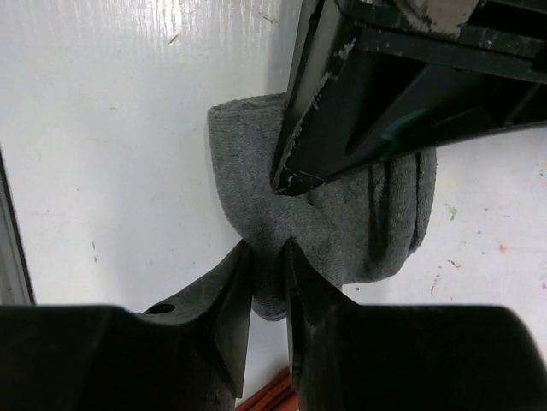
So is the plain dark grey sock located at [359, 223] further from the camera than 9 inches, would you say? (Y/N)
N
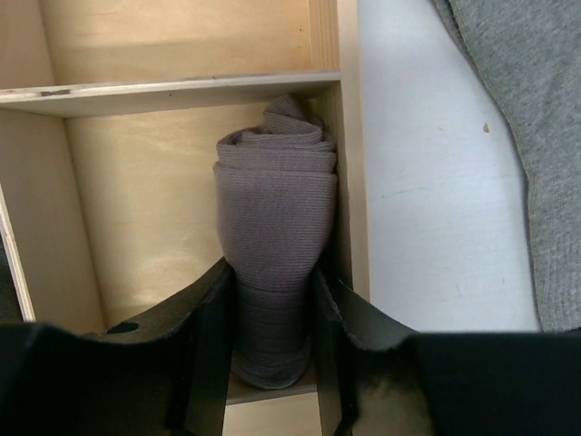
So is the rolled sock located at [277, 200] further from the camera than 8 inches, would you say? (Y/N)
N
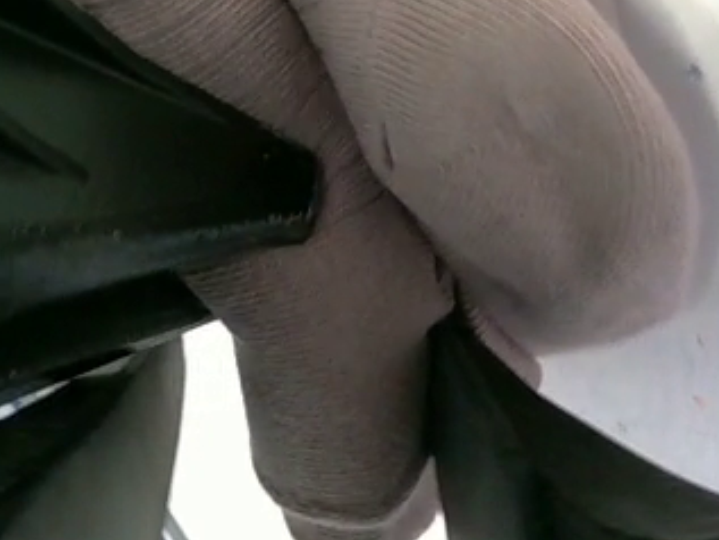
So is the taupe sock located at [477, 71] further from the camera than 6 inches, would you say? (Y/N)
N
